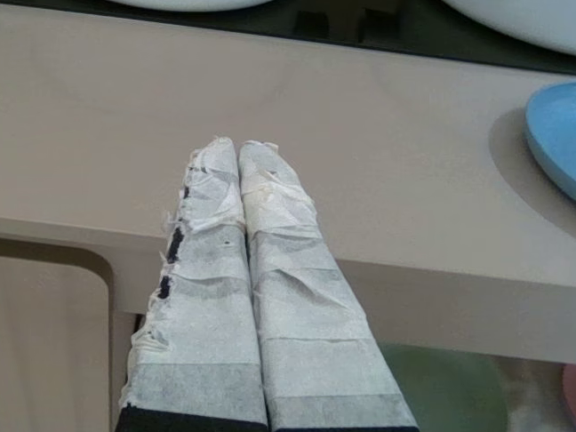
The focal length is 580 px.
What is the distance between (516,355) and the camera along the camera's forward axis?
42.2 centimetres

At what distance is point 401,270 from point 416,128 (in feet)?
0.492

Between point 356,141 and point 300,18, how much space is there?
7.38 inches

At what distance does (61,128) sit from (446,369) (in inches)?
24.19

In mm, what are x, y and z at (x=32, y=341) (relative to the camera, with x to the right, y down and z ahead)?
(-183, 91, 387)

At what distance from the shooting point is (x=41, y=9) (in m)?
0.474

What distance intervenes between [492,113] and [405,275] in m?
0.210

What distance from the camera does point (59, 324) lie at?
1.219 feet

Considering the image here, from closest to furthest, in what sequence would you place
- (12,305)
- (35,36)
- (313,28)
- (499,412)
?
(12,305)
(35,36)
(313,28)
(499,412)

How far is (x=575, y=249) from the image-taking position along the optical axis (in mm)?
394

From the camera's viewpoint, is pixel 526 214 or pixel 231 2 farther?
pixel 231 2

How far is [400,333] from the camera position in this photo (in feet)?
1.302

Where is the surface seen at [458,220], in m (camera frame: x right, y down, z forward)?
(0.107, 0.002, 0.390)

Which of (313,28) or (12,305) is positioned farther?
(313,28)

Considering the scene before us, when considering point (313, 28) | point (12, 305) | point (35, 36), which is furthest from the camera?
point (313, 28)

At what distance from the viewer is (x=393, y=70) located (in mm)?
516

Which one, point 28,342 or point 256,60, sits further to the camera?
point 256,60

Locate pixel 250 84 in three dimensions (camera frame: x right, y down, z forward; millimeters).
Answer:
(-31, -105, 453)

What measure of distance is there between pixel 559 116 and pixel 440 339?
222mm

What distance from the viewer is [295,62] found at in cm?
49.3

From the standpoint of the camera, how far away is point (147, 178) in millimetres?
352

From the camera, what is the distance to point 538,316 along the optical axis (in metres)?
0.388
